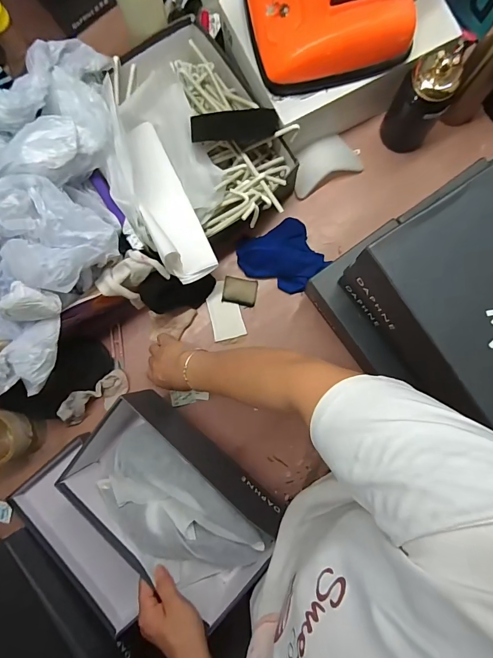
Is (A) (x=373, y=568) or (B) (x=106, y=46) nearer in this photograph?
(A) (x=373, y=568)

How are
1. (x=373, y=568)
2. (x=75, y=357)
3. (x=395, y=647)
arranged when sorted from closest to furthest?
(x=395, y=647), (x=373, y=568), (x=75, y=357)

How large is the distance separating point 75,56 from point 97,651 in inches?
35.31

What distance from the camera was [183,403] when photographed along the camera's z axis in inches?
24.33

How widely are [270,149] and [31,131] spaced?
353mm

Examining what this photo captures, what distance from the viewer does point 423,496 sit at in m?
0.19

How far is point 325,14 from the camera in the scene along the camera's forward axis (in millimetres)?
476

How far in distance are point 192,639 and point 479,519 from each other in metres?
0.41

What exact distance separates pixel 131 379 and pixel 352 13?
2.041ft

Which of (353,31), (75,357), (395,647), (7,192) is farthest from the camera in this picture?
(75,357)

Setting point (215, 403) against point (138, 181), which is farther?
point (215, 403)

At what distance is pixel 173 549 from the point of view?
480mm

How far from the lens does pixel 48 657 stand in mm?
473

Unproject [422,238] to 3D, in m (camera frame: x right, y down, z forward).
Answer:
(0.173, -0.088, 0.357)

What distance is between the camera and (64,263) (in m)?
0.44

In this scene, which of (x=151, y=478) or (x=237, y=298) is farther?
(x=237, y=298)

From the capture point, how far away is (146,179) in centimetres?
53.4

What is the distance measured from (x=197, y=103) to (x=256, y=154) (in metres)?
0.12

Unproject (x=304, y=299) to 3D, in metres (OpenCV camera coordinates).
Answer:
(0.101, -0.050, 0.635)

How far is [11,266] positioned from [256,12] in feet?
1.59

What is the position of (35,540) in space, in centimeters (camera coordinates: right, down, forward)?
(-35.5, 35.7, 58.8)

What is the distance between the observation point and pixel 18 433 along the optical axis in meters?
0.57

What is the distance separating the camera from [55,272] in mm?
446
